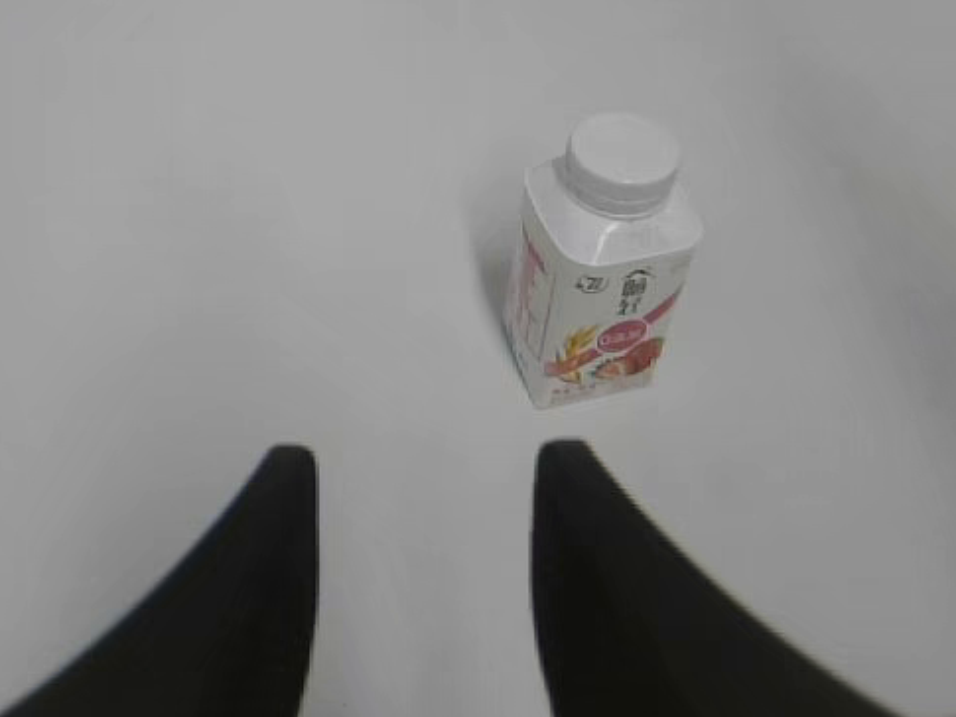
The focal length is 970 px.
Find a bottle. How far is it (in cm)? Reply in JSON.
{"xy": [600, 294], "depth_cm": 34.7}
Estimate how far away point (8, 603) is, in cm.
34.4
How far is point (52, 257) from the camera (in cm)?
45.2
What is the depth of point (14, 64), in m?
0.551
